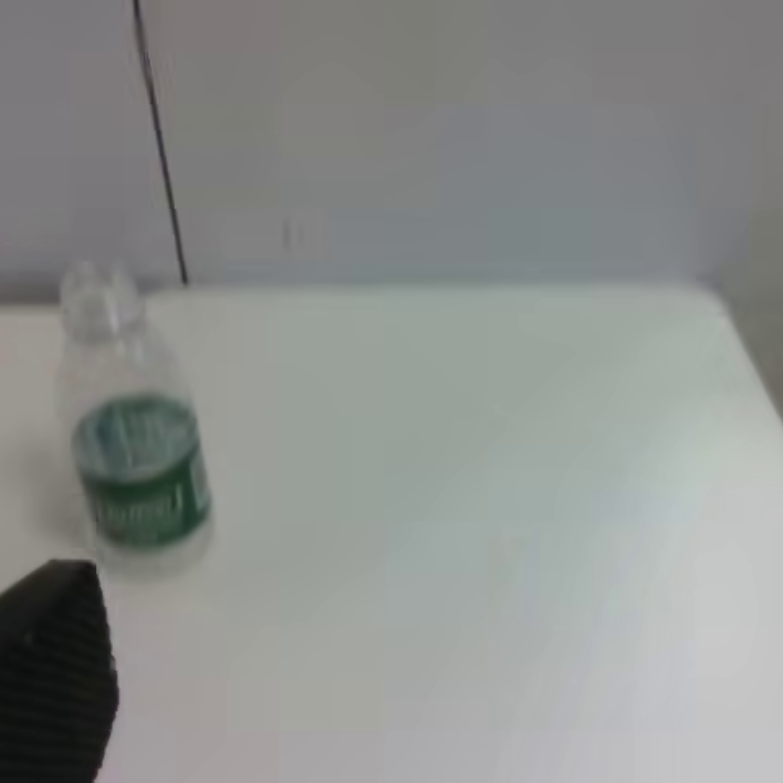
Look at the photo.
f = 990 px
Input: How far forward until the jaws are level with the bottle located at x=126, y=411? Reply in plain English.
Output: Along the gripper's pointing direction, the bottle located at x=126, y=411 lies ahead of the fingertips by 326 mm.
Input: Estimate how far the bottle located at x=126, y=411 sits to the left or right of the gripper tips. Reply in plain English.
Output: Laterally, the bottle located at x=126, y=411 lies away from the gripper tips by 160 mm left.
